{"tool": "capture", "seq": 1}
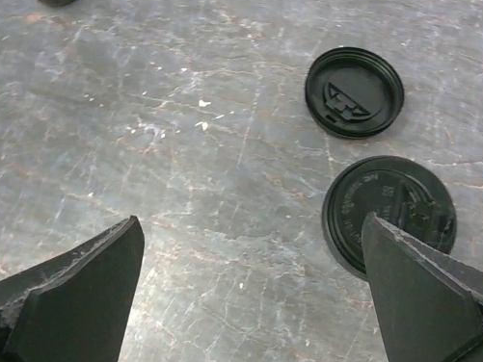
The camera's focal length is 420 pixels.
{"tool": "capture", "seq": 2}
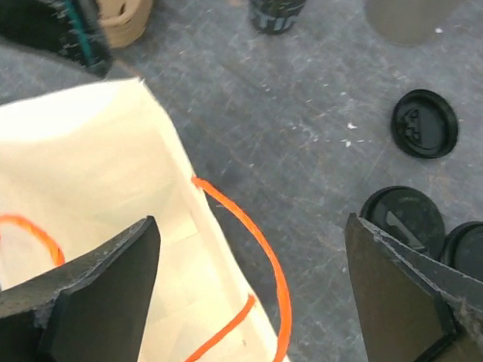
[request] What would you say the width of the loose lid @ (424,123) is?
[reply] About 8.9 cm.
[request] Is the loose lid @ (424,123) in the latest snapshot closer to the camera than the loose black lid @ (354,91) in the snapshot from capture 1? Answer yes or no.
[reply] No.
